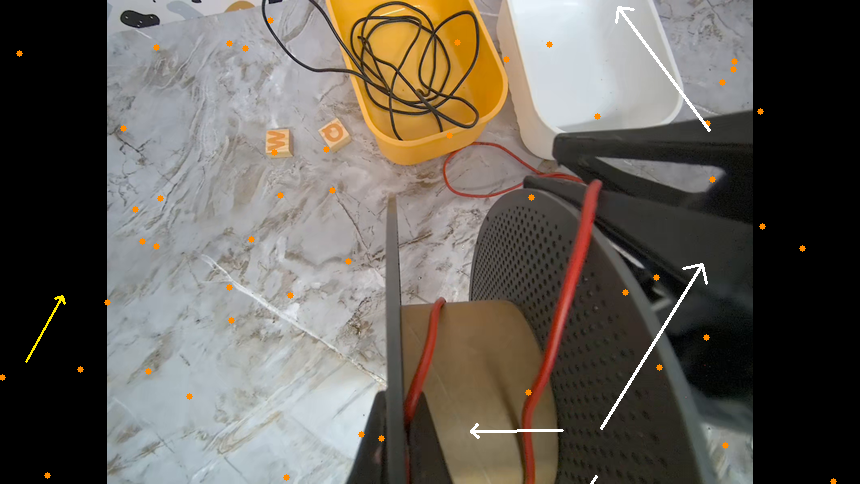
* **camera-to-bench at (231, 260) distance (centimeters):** 31
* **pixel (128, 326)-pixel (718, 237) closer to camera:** pixel (718, 237)
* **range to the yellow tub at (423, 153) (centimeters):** 32
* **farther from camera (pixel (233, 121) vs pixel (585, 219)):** pixel (233, 121)
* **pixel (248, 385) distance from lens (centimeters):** 28
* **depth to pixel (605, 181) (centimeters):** 14
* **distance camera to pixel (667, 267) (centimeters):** 9
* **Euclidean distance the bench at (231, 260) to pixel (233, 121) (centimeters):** 18
